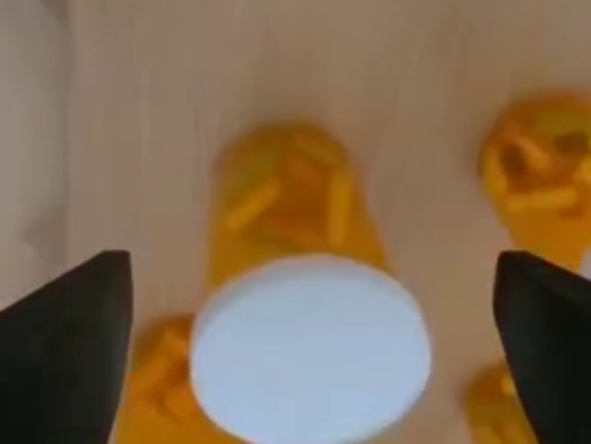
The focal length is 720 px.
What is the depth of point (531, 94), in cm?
18.3
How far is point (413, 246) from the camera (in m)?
0.205
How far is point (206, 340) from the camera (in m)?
0.130
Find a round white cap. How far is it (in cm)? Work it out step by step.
Location: (311, 351)
Edge pixels: (192, 352), (429, 352)
Apparent size = 429 - 192 = 237 px
Actual size ≈ 4.4 cm
Distance = focal length * actual size / apparent size = 720 * 4.4 / 237 = 13.4 cm
